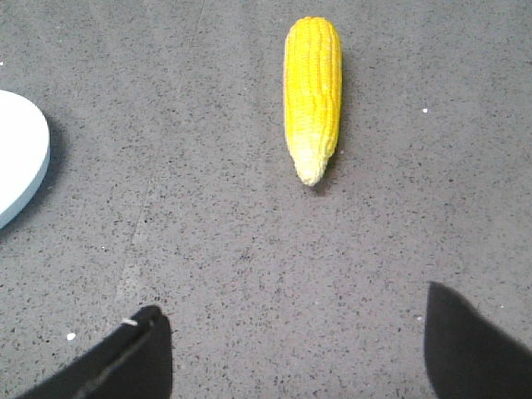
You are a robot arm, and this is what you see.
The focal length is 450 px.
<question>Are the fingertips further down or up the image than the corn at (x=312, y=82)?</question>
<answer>down</answer>
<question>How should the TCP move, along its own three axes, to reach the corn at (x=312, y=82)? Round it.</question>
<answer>right: 1 cm; up: 4 cm; forward: 28 cm</answer>
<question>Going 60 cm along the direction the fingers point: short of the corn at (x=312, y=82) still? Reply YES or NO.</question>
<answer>NO</answer>
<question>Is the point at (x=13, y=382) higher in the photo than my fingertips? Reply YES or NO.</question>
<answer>NO</answer>
